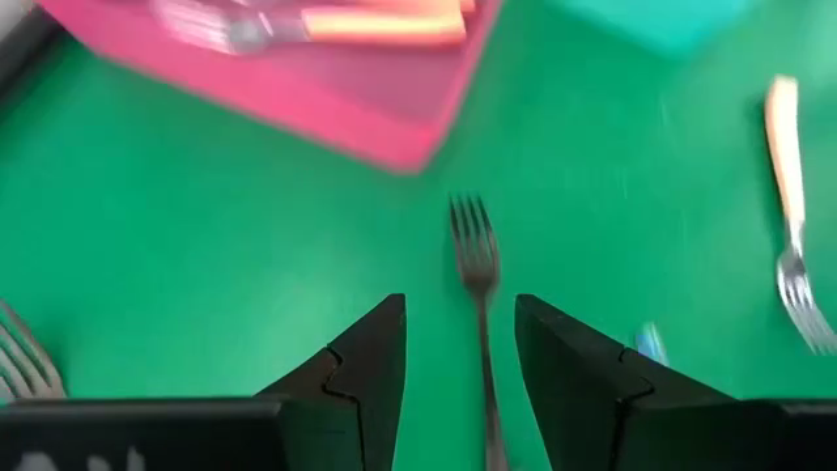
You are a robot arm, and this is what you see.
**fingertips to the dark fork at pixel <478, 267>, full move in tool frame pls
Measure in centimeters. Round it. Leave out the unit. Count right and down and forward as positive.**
+2, +5, +14

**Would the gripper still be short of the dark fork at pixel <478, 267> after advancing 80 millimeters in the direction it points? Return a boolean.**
true

